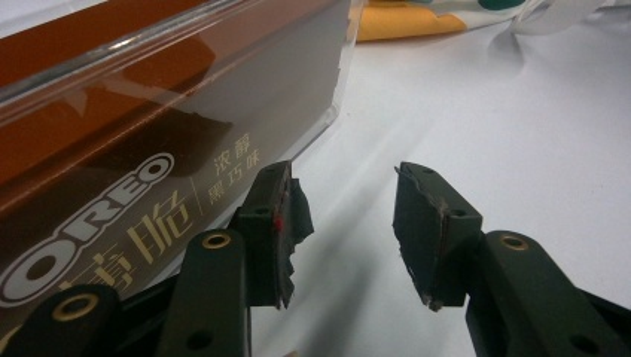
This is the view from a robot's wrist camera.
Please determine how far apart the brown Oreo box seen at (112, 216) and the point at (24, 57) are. 4 cm
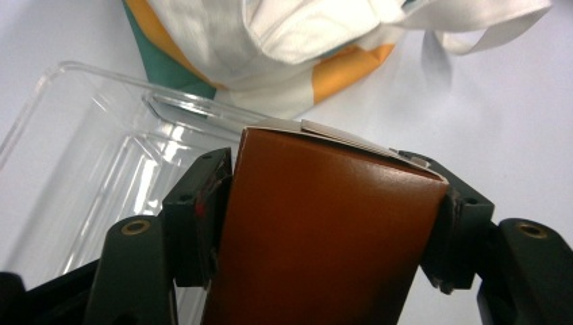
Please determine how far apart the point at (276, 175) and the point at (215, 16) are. 9 cm
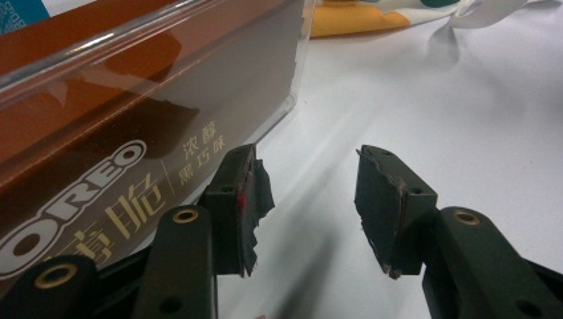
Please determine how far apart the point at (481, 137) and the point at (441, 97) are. 3 cm
